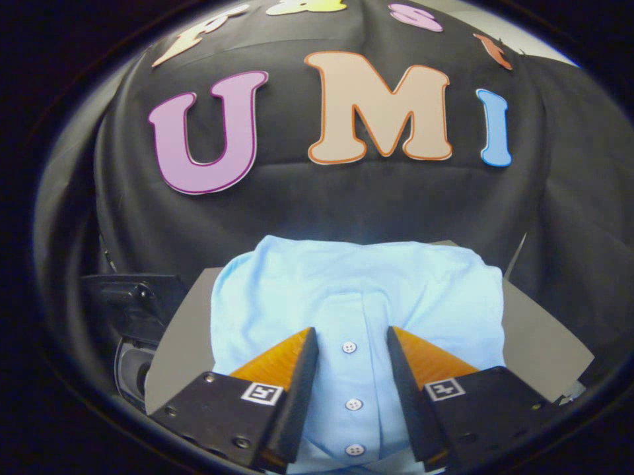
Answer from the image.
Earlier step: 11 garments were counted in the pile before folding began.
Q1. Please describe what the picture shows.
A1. A light blue buttoned garment lies on a grey surface between two gripper jaws, with a black cloth bearing colourful letters behind it.

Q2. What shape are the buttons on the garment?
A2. The buttons are round.

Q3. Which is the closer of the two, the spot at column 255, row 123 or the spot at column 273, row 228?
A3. the spot at column 255, row 123

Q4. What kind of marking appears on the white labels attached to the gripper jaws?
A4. Black-and-white square fiducial-style markers.

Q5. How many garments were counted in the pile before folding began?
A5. There were 11 garments counted in the pile.

